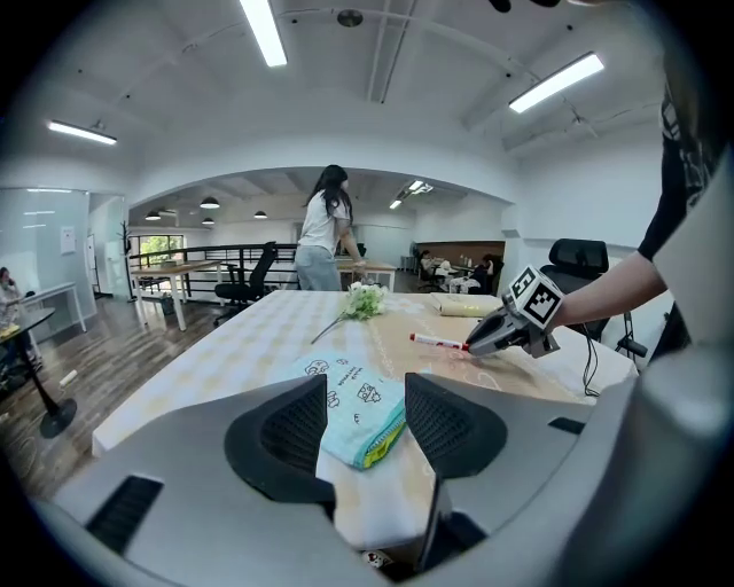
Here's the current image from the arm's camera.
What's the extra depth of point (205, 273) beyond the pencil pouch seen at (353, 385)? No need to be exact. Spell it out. two hundred thirty-three centimetres
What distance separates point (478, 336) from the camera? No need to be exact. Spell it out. thirty-two centimetres
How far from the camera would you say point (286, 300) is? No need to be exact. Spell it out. sixty-five centimetres
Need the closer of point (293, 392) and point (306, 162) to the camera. point (293, 392)
